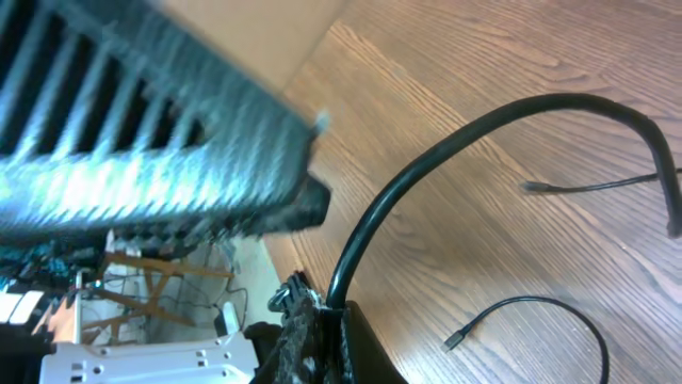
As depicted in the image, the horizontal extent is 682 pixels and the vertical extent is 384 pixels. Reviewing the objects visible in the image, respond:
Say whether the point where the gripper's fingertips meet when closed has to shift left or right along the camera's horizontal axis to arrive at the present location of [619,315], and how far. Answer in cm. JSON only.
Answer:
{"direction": "right", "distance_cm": 26.9}

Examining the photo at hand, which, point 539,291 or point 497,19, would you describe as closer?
point 539,291

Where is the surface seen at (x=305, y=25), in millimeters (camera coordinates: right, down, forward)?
(-72, -366, 763)

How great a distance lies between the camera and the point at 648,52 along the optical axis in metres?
0.37

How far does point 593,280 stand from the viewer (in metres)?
0.35

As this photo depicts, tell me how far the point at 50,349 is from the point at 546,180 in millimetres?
512

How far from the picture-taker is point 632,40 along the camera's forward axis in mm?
383

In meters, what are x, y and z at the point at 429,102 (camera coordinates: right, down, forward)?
(0.143, -0.136, 0.536)

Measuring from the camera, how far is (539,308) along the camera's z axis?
0.37 m

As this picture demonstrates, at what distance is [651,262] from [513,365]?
0.551 ft

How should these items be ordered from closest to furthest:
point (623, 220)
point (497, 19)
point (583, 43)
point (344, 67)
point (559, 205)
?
point (623, 220) → point (559, 205) → point (583, 43) → point (497, 19) → point (344, 67)

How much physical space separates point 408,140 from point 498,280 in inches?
9.54

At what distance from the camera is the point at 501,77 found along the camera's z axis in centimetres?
47.1

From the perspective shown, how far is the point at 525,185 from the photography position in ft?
1.36

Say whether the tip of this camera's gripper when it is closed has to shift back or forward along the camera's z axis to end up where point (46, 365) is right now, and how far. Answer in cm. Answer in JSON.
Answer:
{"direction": "forward", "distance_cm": 17.0}

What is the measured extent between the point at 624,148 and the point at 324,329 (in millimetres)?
420

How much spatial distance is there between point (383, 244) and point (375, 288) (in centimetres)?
6.5

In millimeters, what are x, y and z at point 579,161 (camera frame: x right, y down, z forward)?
(270, -32, 384)

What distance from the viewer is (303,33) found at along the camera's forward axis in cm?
77.2

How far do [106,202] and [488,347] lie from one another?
1.437 feet

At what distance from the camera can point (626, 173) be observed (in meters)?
0.35

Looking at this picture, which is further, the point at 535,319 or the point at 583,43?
the point at 583,43

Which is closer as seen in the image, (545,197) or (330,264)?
(545,197)

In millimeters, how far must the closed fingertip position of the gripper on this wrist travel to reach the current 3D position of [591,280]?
365

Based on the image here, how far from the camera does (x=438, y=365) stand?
42.2 cm

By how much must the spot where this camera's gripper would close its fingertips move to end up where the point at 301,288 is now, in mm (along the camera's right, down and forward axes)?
(-62, 130, 486)

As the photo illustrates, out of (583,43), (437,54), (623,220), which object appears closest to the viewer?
(623,220)
